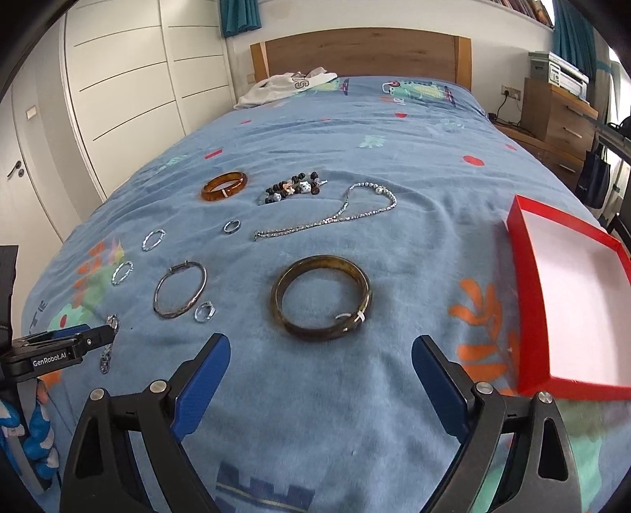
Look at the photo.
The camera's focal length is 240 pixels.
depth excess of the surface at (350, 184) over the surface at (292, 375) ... 5.9 inches
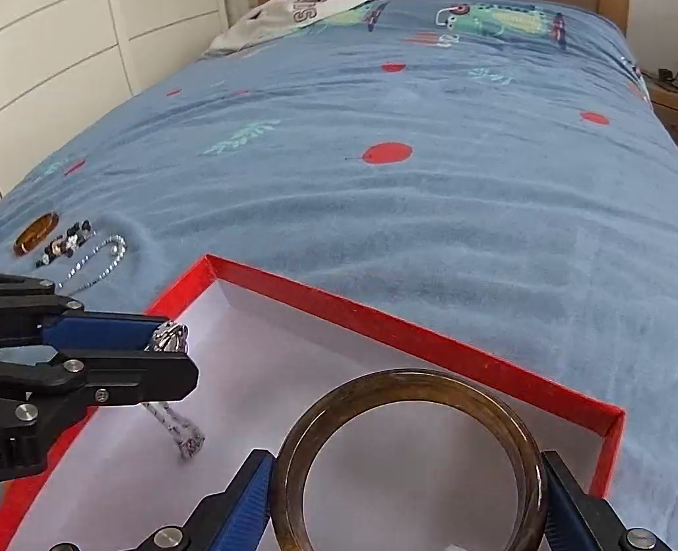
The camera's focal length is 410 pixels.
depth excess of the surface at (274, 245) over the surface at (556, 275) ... 2.7 inches
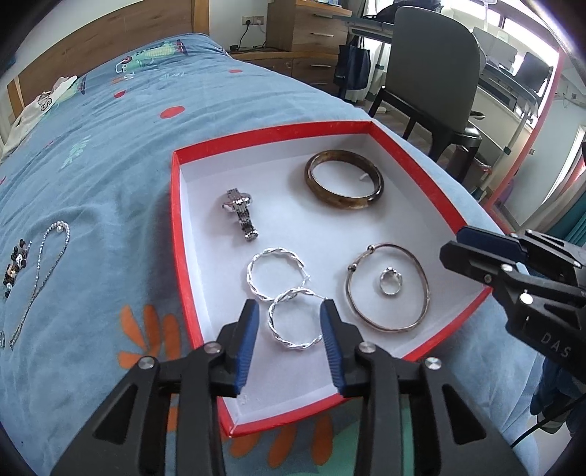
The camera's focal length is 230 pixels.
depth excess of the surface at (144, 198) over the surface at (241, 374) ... 4.2 inches
